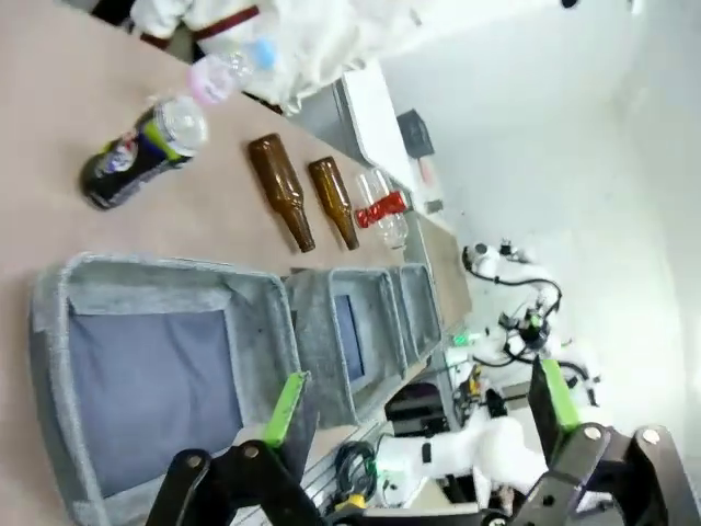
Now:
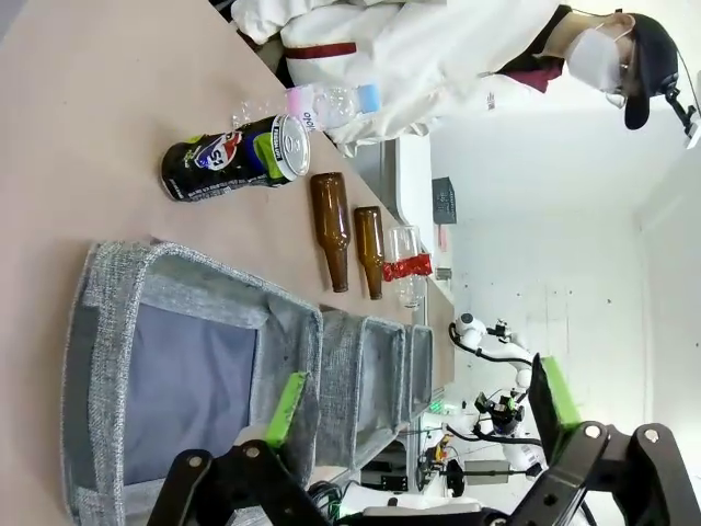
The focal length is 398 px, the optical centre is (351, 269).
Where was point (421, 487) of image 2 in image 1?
[462, 423]
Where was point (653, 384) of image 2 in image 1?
[670, 270]
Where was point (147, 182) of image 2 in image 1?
[71, 201]
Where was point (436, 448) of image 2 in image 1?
[469, 381]
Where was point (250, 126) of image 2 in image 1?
[142, 119]
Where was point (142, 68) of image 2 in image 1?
[41, 100]
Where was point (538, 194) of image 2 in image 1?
[510, 107]
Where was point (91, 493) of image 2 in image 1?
[84, 504]
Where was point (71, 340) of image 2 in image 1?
[32, 366]
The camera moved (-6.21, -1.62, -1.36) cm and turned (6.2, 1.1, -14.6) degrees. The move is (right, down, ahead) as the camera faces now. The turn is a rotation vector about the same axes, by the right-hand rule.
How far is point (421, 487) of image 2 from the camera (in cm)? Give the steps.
Match in image 1: (462, 423)
Lens distortion: too large to triangulate
Estimated depth: about 188.4 cm
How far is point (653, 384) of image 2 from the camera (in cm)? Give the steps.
Match in image 1: (670, 270)
Lens distortion: too large to triangulate
Estimated depth: about 254.2 cm
